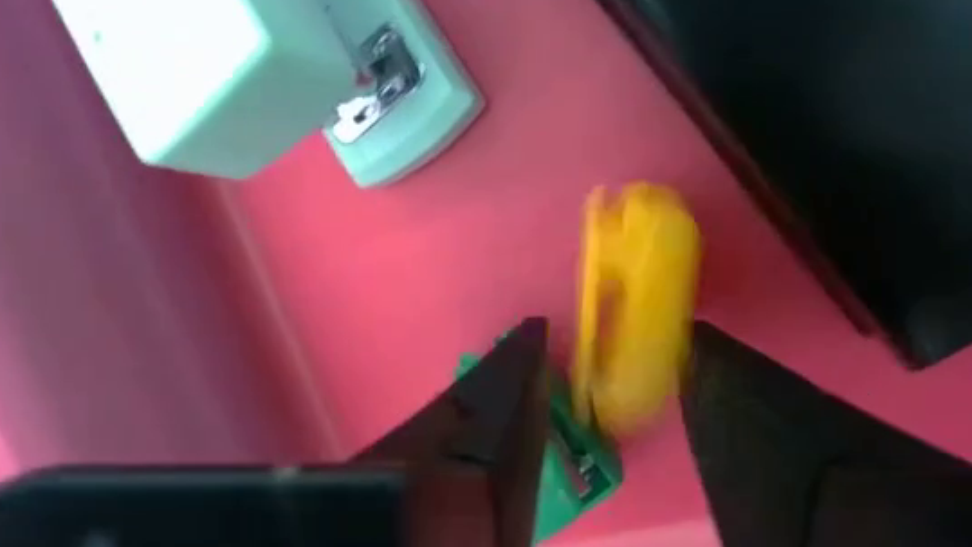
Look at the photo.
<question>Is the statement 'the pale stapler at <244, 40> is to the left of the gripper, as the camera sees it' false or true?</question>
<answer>true</answer>
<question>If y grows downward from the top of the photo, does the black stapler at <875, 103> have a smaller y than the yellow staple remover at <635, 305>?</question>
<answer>yes</answer>
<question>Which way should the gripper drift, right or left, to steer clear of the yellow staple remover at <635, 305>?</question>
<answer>left</answer>
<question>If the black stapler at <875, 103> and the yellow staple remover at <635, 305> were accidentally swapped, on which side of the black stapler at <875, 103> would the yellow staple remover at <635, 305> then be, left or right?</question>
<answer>right</answer>
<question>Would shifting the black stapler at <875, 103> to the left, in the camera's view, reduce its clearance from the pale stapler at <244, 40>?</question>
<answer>yes</answer>
